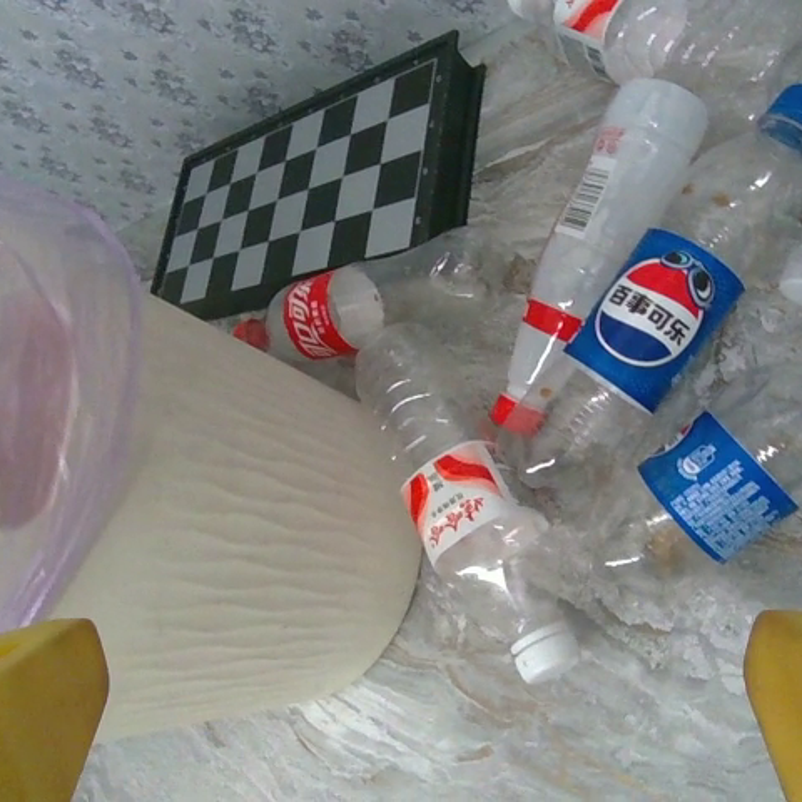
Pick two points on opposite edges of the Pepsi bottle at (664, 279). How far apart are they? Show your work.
Actual span ≈ 5.5 cm
Edges: (632, 256), (722, 322)
Span in the image = sqrt((722 - 632)^2 + (322 - 256)^2) = 112 px
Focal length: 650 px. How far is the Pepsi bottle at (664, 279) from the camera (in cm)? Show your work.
Distance from the camera = focal length * actual span / span in the image = 650 * 5.5 / 112 = 31.9 cm
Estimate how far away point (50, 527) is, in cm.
22.9
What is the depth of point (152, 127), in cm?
68.8
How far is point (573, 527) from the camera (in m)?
0.368
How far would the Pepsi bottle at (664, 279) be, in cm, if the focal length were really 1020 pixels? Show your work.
Distance from the camera = focal length * actual span / span in the image = 1020 * 5.5 / 112 = 50.1 cm
